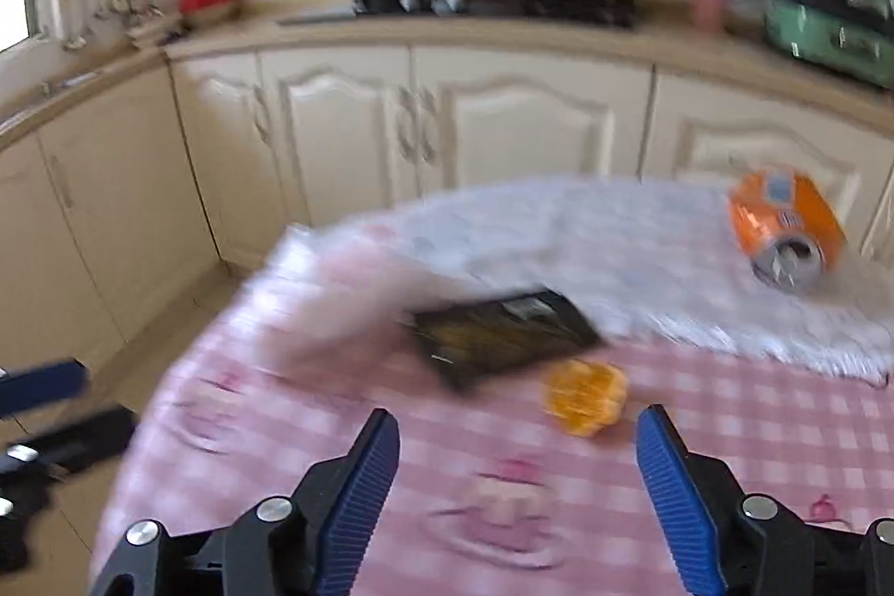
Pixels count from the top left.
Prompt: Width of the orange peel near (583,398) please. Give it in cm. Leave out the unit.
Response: 4.0

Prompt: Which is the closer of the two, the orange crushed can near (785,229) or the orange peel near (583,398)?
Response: orange peel

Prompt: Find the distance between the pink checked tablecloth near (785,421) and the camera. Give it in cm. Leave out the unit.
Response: 21.9

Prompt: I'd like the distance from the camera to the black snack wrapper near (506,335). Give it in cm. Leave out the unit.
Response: 24.9

